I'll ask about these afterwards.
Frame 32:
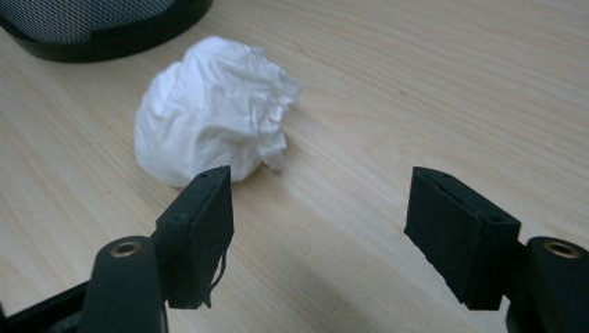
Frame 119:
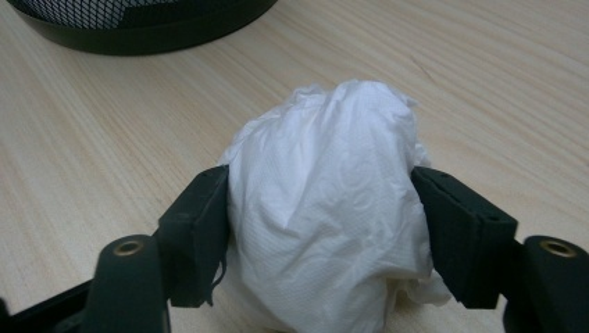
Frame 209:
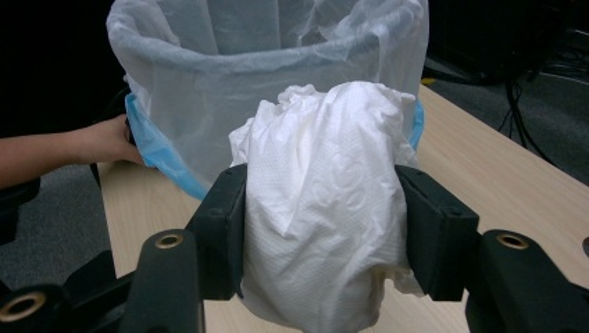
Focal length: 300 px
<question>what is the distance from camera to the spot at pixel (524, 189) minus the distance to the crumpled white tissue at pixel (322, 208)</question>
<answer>34.5 centimeters</answer>
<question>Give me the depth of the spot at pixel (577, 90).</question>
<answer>152.9 centimeters</answer>
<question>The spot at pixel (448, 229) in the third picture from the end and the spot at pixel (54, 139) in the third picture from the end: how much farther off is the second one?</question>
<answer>12.3 centimeters</answer>
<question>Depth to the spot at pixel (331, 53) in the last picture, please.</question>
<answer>16.5 centimeters</answer>
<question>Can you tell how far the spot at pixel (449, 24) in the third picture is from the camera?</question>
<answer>156.9 centimeters</answer>
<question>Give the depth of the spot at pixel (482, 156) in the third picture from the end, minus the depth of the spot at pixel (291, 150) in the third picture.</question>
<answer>9.0 centimeters</answer>
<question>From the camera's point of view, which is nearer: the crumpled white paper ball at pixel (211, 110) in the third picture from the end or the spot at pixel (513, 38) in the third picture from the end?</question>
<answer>the crumpled white paper ball at pixel (211, 110) in the third picture from the end</answer>
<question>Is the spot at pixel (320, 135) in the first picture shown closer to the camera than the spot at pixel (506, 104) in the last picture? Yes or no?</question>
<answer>yes</answer>
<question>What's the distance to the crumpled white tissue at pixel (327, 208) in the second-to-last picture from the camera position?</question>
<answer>6.9 centimeters</answer>
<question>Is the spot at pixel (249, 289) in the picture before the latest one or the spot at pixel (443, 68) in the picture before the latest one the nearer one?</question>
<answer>the spot at pixel (249, 289) in the picture before the latest one</answer>
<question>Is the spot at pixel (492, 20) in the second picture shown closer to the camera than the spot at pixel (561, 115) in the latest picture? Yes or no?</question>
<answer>yes</answer>
